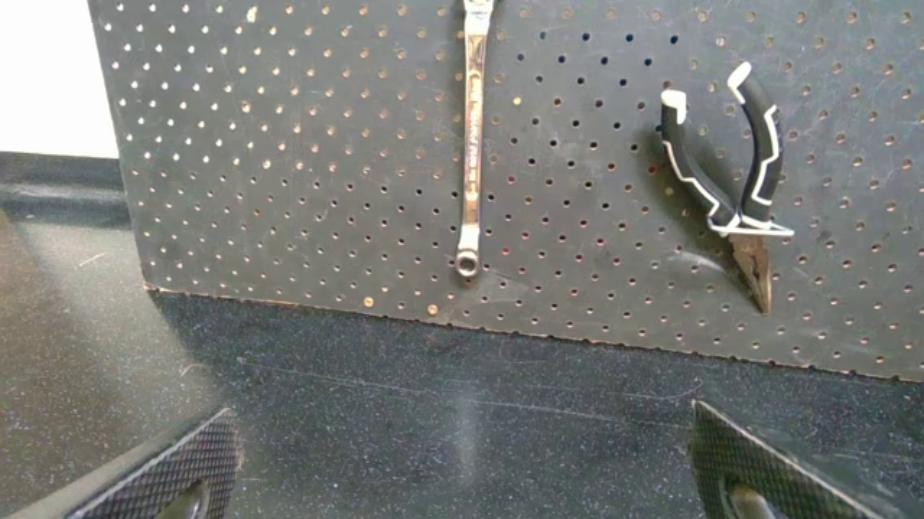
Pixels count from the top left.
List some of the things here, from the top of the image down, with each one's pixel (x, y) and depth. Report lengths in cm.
black perforated board: [308, 153], 34.4 cm
silver metal wrench: [472, 154], 31.4 cm
black and white pliers: [745, 224], 29.1 cm

